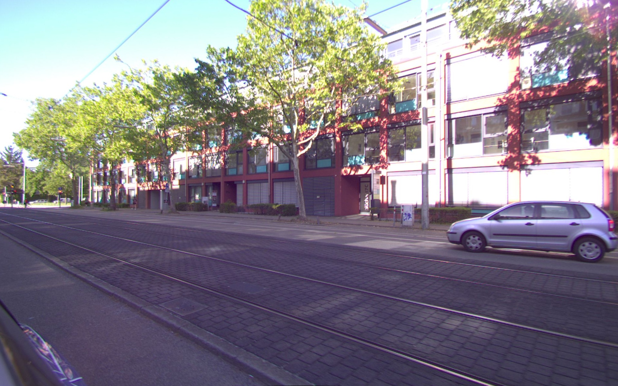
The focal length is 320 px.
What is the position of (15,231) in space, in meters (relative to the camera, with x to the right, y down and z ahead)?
(-12.99, 1.72, 14.46)

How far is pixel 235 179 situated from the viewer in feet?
106

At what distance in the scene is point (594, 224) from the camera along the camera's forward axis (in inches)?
295

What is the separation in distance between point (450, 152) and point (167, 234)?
16.2 meters

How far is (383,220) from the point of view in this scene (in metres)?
20.2

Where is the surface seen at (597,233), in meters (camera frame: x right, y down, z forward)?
(6.78, 0.92, 7.43)

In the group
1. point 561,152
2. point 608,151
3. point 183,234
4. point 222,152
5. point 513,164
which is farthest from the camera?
point 222,152

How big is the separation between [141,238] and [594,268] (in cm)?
1262

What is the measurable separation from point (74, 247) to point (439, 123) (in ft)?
61.1

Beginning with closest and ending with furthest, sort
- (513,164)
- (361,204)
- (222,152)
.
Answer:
(513,164), (361,204), (222,152)

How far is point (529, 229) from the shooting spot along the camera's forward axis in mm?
8166

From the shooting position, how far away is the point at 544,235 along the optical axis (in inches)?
313

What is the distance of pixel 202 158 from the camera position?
36668 millimetres

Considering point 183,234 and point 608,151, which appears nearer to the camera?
point 183,234

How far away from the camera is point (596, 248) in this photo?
24.3 feet

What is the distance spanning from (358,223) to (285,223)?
450 centimetres

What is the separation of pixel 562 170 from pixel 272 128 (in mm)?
17301

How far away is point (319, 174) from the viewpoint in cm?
2535

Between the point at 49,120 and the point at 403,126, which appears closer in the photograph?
the point at 403,126

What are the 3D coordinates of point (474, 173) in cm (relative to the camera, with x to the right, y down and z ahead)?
(961, -101, 1816)

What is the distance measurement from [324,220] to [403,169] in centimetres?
608

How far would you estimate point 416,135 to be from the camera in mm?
25041

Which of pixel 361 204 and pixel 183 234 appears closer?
pixel 183 234
